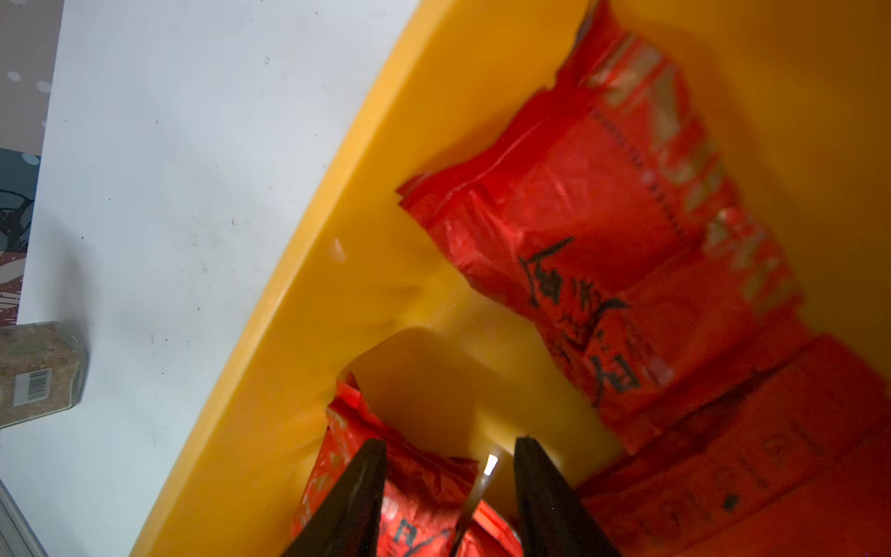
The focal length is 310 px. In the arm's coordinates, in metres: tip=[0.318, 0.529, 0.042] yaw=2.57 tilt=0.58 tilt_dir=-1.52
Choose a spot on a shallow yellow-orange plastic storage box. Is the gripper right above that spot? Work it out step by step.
Shallow yellow-orange plastic storage box: at (441, 346)
Going straight down, the gripper lands at: (470, 420)
Error right in the image ≈ -0.011 m
Error up in the image ≈ 0.025 m
Image right, in the arm's axes = (cos(yaw), sin(yaw)) = (cos(2.57), sin(2.57)) = (-0.841, 0.541)
Image up, in the arm's axes = (-sin(yaw), cos(yaw)) = (-0.541, -0.841)
Move = error right × image right + error up × image up = -0.011 × (-0.841, 0.541) + 0.025 × (-0.541, -0.841) = (-0.004, -0.027) m
Target = tip + move = (0.318, 0.529) + (-0.004, -0.027) = (0.314, 0.502) m
Distance to move = √((-0.004)² + (-0.027)²) = 0.027 m
Lined up (within 0.02 m)? 0.027 ≥ 0.02, so no
